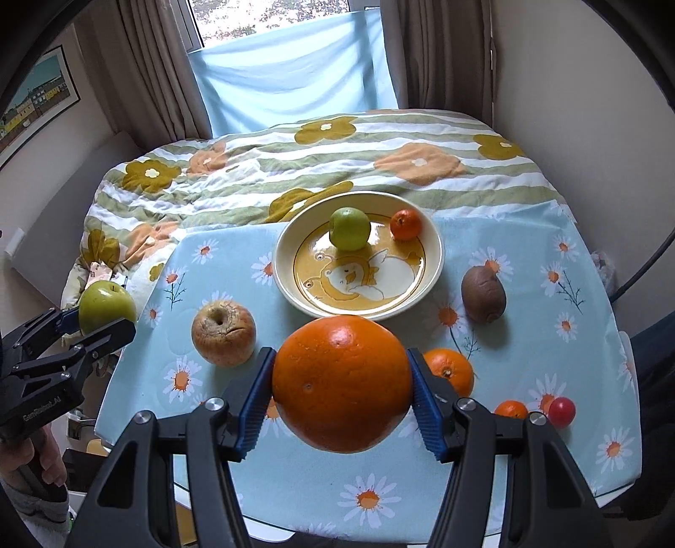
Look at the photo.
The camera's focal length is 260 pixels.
The kiwi near (x=483, y=293) is how far from the daisy-print cloth near (x=549, y=346)?
1. 11.1cm
2. 5.6cm
3. 1.4cm
4. 2.8cm
Answer: 1
Farther one, the small tangerine near (x=405, y=224) or the flowered quilt near (x=295, y=169)?
1. the flowered quilt
2. the small tangerine
Answer: 1
Of the point at (x=268, y=256) and the wrinkled yellow apple near (x=224, y=333), which is a longer way from the camera?
1. the wrinkled yellow apple near (x=224, y=333)
2. the point at (x=268, y=256)
Answer: 2
From where the camera sits, does the small green apple near (x=350, y=229) lie nearer than the kiwi near (x=483, y=293)?
1. No
2. Yes
Answer: 1
For this image, determine the depth of the point at (x=526, y=245).
1. 29.4cm
2. 49.5cm
Answer: 1
How far into the scene is the daisy-print cloth near (x=549, y=346), counting from the camera?
1. 10.3cm
2. 45.0cm
3. 21.6cm
Answer: 3
Can you tell how far the yellow plate near (x=435, y=270) is from the camera?
1. 25.9cm
2. 54.6cm
Answer: 1
